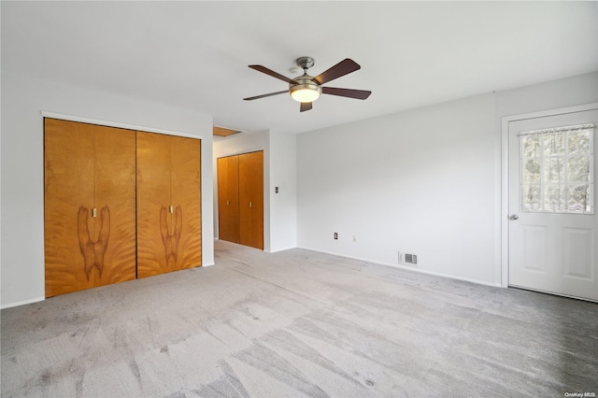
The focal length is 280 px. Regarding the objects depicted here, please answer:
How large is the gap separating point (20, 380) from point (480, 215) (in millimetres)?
4657

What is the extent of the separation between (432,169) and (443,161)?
0.19m

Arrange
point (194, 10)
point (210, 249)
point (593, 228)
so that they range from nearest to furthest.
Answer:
point (194, 10)
point (593, 228)
point (210, 249)

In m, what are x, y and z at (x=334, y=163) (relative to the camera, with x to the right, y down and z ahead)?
(0.68, -0.68, 5.27)

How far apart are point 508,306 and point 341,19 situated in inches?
126

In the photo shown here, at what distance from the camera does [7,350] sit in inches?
84.7

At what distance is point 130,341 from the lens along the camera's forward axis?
2.28m

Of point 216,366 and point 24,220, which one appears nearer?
point 216,366

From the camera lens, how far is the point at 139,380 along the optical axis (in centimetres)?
181

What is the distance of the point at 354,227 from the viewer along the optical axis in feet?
16.3

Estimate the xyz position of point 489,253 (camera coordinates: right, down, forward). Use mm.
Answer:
(2432, 699, 3574)

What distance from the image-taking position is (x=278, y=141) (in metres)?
5.68

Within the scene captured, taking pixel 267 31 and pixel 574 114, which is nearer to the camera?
pixel 267 31

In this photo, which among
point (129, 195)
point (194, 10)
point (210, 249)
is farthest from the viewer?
point (210, 249)

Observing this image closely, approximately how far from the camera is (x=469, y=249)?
3.73m

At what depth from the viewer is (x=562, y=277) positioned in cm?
315

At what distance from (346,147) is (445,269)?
8.36 feet

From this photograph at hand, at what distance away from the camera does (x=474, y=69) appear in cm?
287

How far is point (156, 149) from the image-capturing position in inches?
159

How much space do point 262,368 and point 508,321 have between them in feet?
7.52

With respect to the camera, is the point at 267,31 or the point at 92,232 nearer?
the point at 267,31

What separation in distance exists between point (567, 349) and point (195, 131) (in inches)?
191

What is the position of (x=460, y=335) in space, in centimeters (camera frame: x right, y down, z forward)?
(136, 115, 235)
